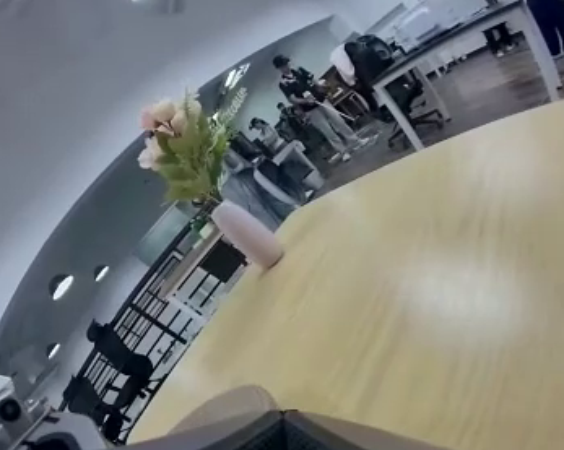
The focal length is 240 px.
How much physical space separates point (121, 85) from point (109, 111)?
372 millimetres

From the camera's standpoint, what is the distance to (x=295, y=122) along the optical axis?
383.6 centimetres

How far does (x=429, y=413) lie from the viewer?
0.079m

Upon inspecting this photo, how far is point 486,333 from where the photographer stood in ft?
0.294

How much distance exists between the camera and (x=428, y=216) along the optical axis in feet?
0.650

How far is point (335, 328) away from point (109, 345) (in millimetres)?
2808

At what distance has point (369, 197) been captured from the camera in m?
0.322

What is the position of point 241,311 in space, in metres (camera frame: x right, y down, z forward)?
(-0.063, 0.128, 0.352)

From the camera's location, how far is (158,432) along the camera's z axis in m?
0.240

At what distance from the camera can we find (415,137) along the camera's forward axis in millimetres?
1922

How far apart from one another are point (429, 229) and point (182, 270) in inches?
78.17

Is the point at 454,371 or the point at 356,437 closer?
the point at 356,437

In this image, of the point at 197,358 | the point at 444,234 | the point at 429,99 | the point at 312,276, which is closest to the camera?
the point at 444,234

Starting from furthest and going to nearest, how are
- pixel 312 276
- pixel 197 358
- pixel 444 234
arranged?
pixel 197 358
pixel 312 276
pixel 444 234

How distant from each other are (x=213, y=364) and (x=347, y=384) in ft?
0.736

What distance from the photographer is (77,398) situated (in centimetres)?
172.3

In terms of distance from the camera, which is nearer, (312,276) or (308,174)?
(312,276)

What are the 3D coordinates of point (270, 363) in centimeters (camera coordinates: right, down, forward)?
(-1.1, 12.4, 19.8)

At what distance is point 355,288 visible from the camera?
19.7 cm

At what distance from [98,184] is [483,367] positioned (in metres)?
3.355

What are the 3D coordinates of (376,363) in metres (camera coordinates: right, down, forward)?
(0.057, 0.079, 0.124)

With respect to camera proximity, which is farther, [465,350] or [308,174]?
[308,174]

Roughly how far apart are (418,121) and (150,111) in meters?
2.772
